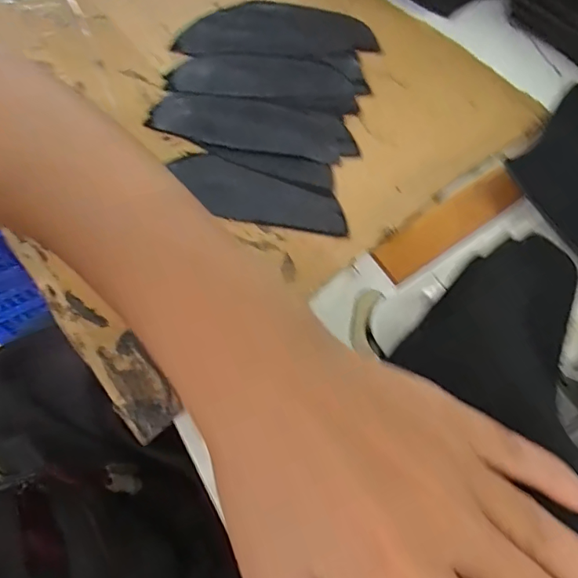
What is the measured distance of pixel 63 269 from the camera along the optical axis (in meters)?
0.30

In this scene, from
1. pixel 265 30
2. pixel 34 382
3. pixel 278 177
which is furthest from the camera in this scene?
pixel 34 382

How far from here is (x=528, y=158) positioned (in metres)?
0.29

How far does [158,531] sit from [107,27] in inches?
15.98

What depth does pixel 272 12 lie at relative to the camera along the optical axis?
0.38 metres

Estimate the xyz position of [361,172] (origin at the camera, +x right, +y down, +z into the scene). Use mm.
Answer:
(50, -80, 327)

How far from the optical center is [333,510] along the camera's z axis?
14.3cm

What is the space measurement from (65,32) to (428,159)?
31.4 centimetres

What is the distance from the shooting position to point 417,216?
313mm

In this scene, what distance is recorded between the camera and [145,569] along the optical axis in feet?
1.27

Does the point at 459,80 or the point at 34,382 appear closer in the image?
the point at 459,80

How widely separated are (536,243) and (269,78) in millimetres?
243

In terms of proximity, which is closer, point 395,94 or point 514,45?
point 395,94

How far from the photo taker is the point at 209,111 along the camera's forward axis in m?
0.35

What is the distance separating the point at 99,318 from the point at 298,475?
18.5cm

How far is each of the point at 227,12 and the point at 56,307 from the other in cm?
26.7

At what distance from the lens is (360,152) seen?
1.096 ft

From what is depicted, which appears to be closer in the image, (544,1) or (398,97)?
(398,97)

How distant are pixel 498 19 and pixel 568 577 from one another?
16.40 inches

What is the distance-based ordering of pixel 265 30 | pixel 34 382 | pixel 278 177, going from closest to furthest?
pixel 278 177 < pixel 265 30 < pixel 34 382

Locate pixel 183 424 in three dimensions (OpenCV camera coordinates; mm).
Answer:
(-56, 72, 274)

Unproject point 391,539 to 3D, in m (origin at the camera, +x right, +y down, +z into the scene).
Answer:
(0.028, 0.067, 0.138)

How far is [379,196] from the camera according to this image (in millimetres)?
319
